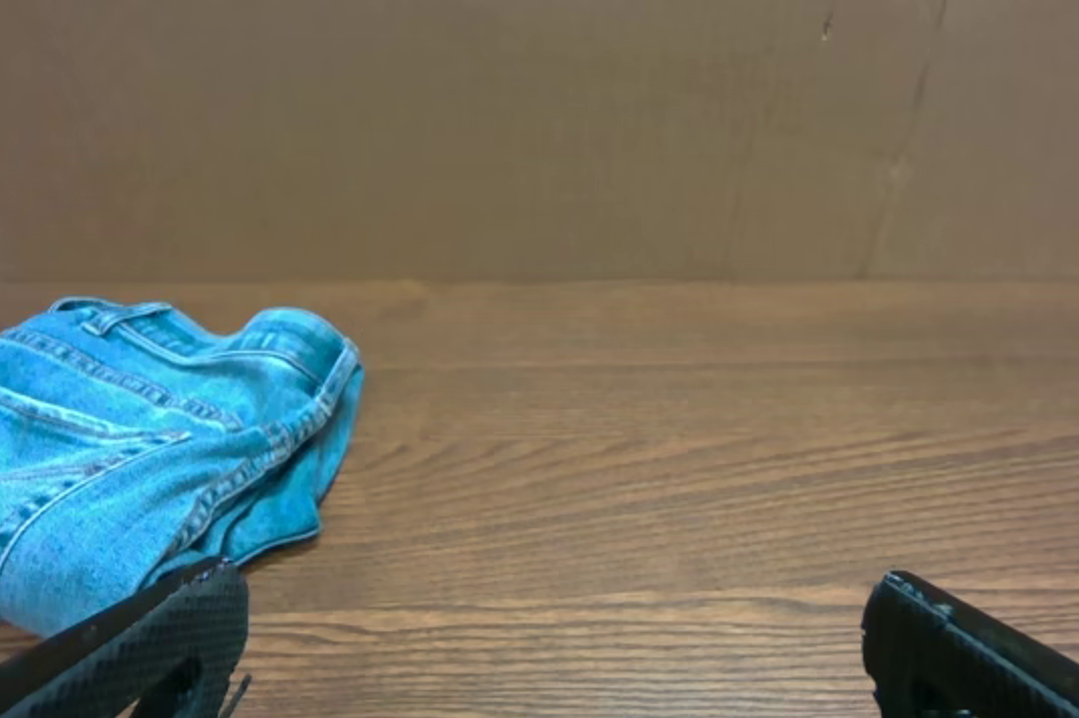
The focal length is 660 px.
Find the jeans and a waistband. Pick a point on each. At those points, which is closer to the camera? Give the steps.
Jeans: at (130, 436), depth ≈ 30.6 cm
Waistband: at (287, 333), depth ≈ 36.6 cm
Compare the depths: 30.6 < 36.6
Closer to the camera: jeans
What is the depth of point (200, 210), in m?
0.559
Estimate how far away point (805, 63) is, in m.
0.539
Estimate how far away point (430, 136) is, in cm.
54.2
